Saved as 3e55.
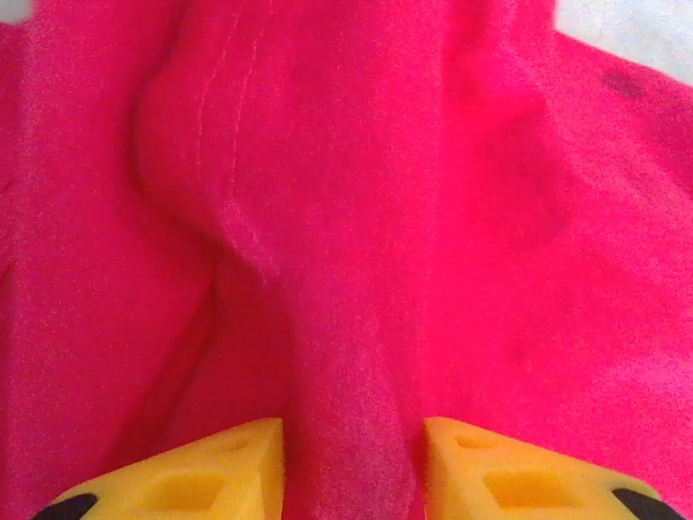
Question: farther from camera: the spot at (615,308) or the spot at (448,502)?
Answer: the spot at (615,308)

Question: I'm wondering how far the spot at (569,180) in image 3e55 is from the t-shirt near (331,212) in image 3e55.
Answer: approximately 6.0cm

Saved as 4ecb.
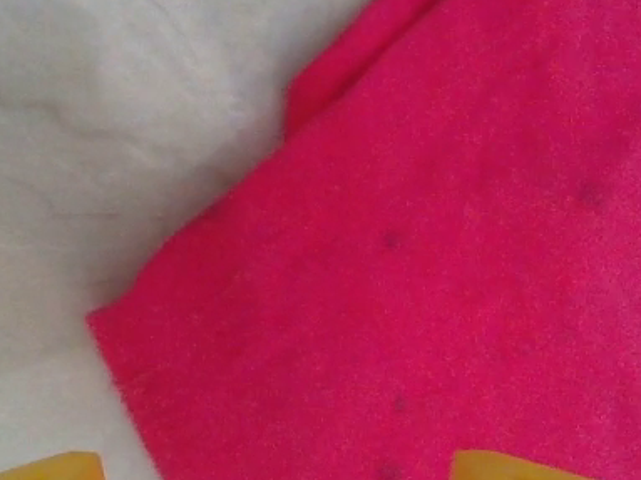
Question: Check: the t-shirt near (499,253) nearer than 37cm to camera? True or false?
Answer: true

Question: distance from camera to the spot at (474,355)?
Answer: approximately 16.4cm

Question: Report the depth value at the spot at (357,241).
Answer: approximately 14.2cm

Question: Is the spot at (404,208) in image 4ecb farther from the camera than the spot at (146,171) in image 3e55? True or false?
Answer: true

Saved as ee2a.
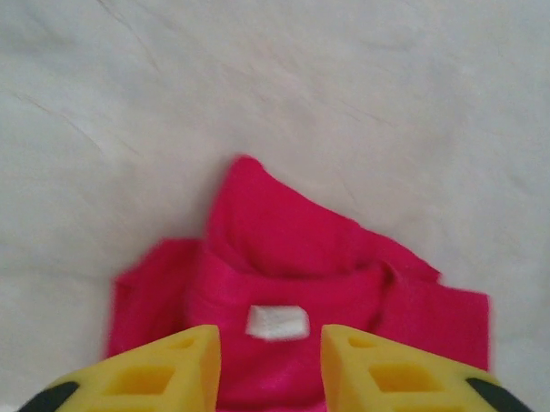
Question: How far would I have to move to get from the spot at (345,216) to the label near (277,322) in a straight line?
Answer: approximately 10.2cm

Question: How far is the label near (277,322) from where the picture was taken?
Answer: approximately 17.9cm

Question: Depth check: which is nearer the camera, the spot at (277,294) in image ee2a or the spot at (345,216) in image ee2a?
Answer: the spot at (277,294) in image ee2a

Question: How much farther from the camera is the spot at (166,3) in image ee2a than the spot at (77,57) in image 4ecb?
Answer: 8.0cm

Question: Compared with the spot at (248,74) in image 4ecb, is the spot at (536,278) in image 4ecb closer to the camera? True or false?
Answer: false

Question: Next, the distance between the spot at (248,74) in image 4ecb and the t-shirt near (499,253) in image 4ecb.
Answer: approximately 7.5cm

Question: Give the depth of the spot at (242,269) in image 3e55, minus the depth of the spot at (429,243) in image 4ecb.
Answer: -5.8cm

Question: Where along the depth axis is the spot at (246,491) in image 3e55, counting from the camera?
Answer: approximately 6.4cm

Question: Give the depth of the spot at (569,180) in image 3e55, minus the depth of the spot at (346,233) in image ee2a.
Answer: -11.7cm

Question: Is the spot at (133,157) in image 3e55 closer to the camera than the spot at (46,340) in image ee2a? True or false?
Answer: true

